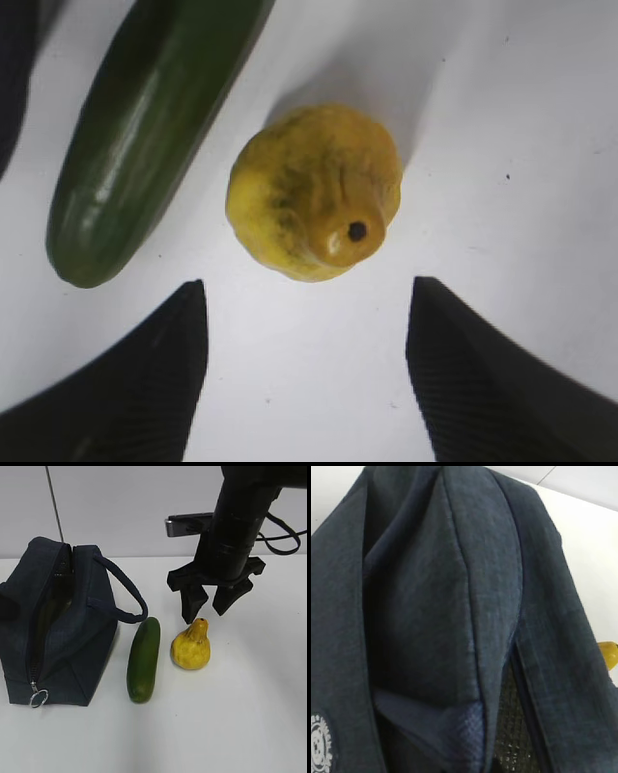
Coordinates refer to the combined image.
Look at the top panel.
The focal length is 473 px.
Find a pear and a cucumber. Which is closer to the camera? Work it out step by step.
Pear: at (314, 192), depth: about 15.8 cm
Cucumber: at (145, 135), depth: about 19.8 cm
Comparison: 15.8 < 19.8
Answer: pear
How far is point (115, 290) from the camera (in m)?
0.267
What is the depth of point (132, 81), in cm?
19.3
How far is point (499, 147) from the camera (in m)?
0.215
